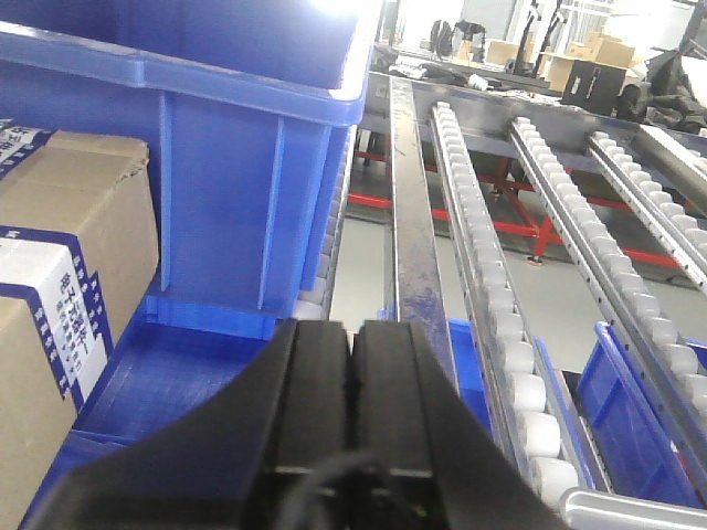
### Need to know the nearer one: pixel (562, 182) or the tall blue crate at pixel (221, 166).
The tall blue crate at pixel (221, 166) is closest.

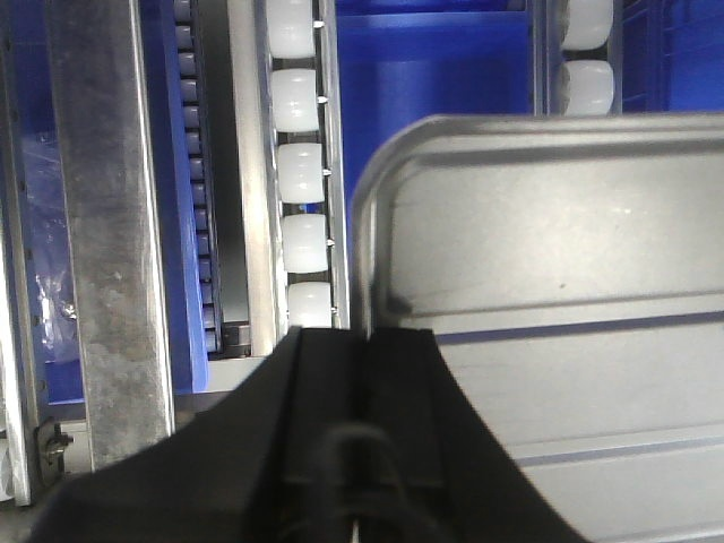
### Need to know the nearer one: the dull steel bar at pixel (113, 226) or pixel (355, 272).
Pixel (355, 272) is closest.

